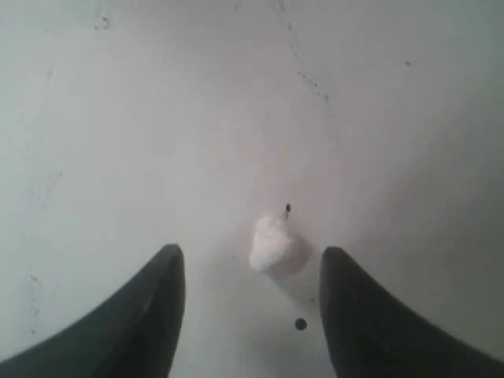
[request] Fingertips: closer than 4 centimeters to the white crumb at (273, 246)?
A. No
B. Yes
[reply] B
